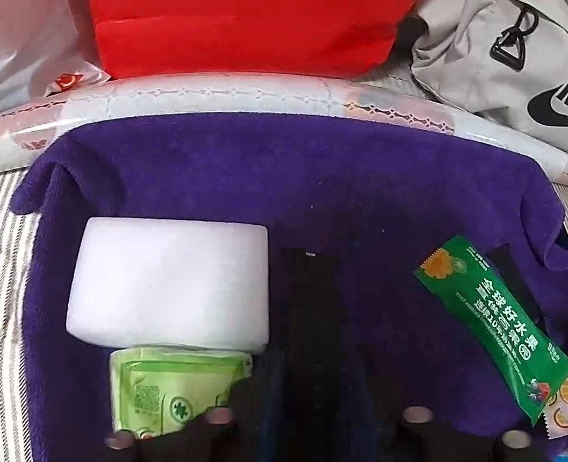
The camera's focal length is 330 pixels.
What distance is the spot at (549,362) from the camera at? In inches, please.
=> 5.7
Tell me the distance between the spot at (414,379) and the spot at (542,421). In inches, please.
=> 3.7
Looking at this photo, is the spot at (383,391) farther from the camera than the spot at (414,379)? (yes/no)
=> no
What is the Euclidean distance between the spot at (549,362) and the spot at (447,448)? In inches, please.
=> 6.2
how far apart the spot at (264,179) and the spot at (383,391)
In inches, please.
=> 4.9
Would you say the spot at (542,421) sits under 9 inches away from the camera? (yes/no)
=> yes
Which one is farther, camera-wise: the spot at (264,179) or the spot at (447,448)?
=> spot at (264,179)
